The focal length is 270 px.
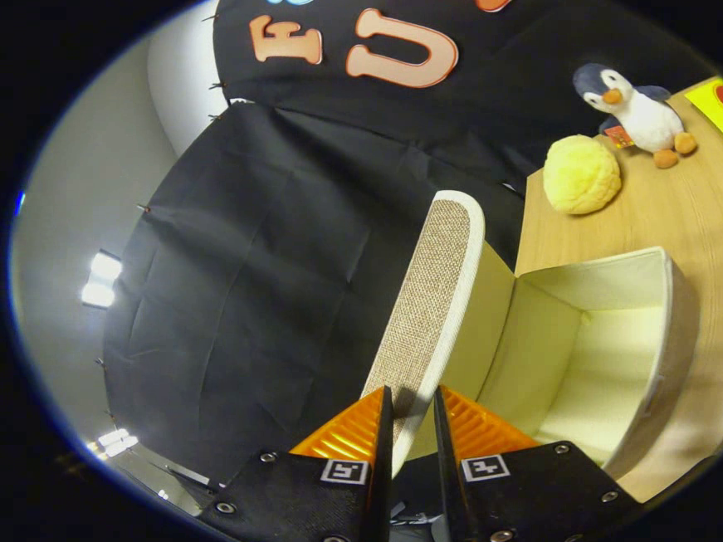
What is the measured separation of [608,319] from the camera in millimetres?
262

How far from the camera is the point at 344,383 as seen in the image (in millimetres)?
816

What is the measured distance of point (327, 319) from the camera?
0.85 m

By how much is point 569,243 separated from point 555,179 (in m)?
0.15

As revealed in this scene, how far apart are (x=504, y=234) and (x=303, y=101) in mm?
1000

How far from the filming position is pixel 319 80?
716 millimetres

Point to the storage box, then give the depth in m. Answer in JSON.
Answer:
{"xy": [639, 314], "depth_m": 0.210}

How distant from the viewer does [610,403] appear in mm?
203

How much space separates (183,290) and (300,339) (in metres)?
0.45

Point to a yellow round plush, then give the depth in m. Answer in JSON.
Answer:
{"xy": [582, 174], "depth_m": 0.315}

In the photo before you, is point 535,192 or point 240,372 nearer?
point 535,192

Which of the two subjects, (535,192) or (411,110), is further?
(411,110)

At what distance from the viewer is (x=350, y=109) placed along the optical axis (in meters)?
0.84

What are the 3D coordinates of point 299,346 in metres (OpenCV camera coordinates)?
(-0.204, 0.270, 0.820)

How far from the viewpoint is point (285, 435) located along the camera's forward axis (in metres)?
0.75

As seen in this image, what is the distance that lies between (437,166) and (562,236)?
599 millimetres

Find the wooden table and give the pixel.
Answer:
[705,216]

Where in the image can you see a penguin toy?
[636, 117]

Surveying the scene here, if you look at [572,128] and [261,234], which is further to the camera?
[261,234]

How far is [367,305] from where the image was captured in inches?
34.44

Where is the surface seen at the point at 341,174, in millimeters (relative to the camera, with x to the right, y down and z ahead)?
(-83, -398, 935)
